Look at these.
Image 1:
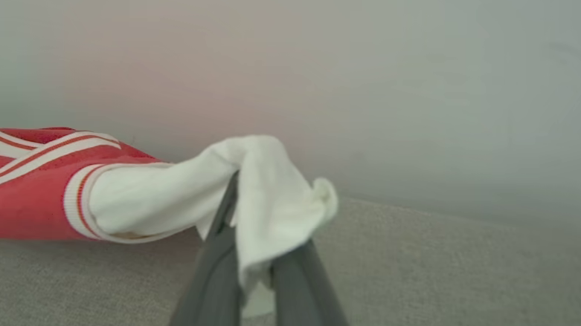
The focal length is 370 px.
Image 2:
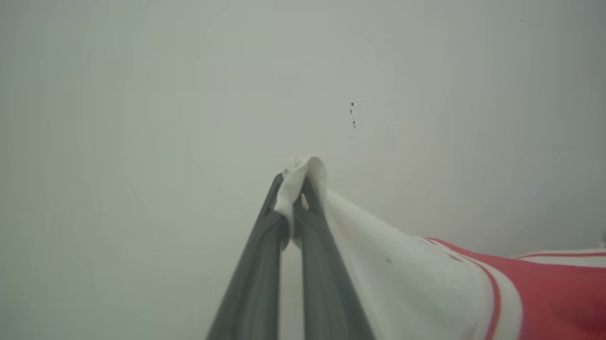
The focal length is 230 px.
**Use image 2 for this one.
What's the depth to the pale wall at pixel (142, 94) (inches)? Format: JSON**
{"value_in": 12.4}

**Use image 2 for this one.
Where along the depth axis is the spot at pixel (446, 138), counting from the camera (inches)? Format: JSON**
{"value_in": 14.0}

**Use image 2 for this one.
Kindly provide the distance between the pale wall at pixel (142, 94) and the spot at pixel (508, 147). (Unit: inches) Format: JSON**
{"value_in": 22.1}

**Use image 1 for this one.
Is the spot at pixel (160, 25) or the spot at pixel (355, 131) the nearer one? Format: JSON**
{"value": "spot at pixel (160, 25)"}

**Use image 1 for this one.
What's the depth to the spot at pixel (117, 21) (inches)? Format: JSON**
{"value_in": 13.8}

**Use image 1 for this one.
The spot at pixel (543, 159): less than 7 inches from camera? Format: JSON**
{"value": false}

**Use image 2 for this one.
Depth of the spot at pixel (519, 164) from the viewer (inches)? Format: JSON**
{"value_in": 14.4}

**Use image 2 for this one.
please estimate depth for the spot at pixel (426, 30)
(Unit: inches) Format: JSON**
{"value_in": 14.8}

